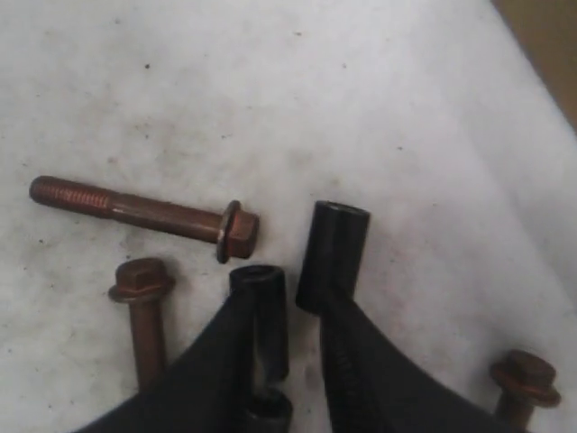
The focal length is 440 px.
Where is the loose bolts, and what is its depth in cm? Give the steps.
Pixel: (145, 212)
Edge pixels: (64, 210), (257, 236)
Size in the image = √((257 - 64)² + (236 - 210)²) = 195 px
Real size ≈ 6.4 cm
Depth = focal length · real size / size in the image = 440 · 6.4 / 195 = 14.4 cm
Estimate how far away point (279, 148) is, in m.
0.15
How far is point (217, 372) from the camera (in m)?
0.08
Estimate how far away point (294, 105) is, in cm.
14.6
